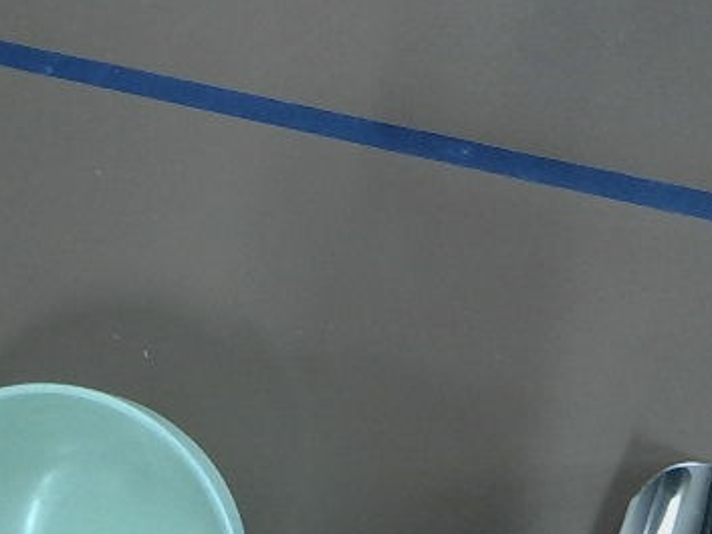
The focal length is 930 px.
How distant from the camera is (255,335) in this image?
0.361 meters

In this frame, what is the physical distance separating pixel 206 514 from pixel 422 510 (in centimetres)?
7.9

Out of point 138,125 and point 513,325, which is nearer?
point 513,325

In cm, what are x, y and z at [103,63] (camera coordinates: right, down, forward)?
(-10.0, -8.1, 37.4)

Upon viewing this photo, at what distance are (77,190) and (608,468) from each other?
22.8 centimetres

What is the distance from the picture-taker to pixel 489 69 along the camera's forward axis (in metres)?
0.345

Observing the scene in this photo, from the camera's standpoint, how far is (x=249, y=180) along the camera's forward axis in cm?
36.2

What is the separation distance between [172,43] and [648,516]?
24.9 cm

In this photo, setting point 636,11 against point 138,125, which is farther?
point 138,125

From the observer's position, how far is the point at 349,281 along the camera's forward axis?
1.161 ft

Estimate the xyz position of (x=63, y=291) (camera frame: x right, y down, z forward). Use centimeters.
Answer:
(-11.3, 0.9, 37.6)

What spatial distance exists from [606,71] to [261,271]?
0.493 feet

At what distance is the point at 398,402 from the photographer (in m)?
0.350

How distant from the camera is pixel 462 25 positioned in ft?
1.137

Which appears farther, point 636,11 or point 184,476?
point 184,476

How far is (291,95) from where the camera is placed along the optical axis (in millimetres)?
359

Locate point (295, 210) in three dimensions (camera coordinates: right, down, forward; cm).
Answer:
(-2.3, -2.2, 35.8)

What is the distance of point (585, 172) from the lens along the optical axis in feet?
1.105

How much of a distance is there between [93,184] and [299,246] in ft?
0.284

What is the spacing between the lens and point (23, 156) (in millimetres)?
380

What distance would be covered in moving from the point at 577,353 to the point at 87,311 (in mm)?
188
